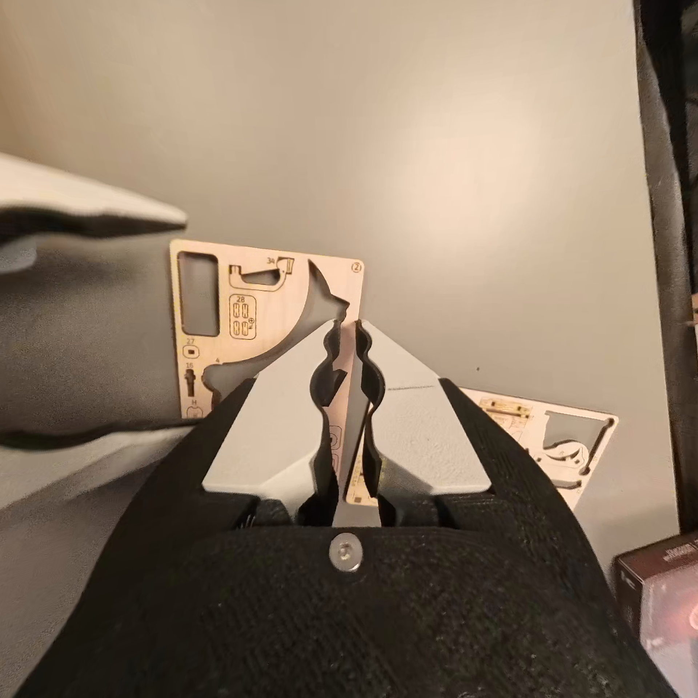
Looking at this photo, would you say the dark box near 661,589 is nearer to the camera than point 28,136?
Answer:
Nope.
Estimate the distance between the camera and point 374,581.
Answer:
1.8 inches.
Estimate how far from the lens point 121,67 is.
Answer:
4.7 inches.
